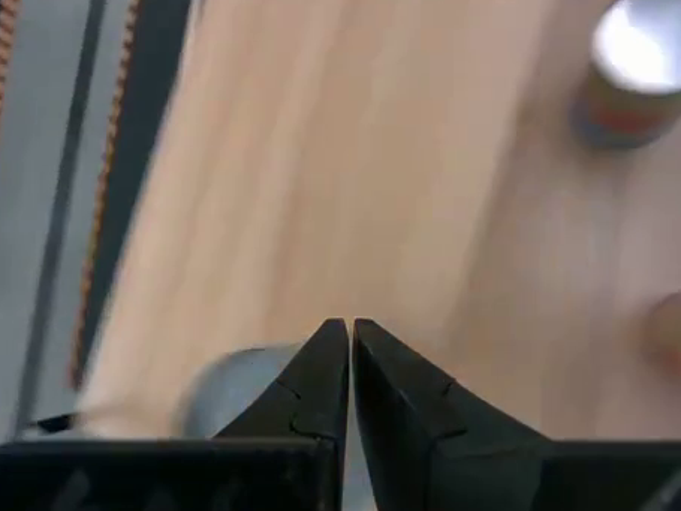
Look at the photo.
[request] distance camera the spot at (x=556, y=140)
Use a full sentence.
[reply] From the lens, the spot at (x=556, y=140) is about 14.3 inches away.
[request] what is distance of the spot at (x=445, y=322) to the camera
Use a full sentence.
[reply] In camera coordinates, the spot at (x=445, y=322) has a depth of 9.2 inches.
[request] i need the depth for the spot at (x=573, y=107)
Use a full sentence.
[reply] From the viewpoint of this photo, the spot at (x=573, y=107) is 14.2 inches away.
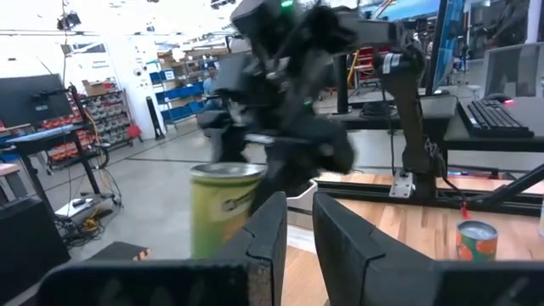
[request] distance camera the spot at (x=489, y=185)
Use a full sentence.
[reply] From the lens, the spot at (x=489, y=185) is about 28.6 inches away.
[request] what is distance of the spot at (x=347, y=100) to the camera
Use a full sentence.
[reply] In camera coordinates, the spot at (x=347, y=100) has a depth of 47.2 inches.
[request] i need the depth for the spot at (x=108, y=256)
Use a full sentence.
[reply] From the viewpoint of this photo, the spot at (x=108, y=256) is 89.5 inches away.
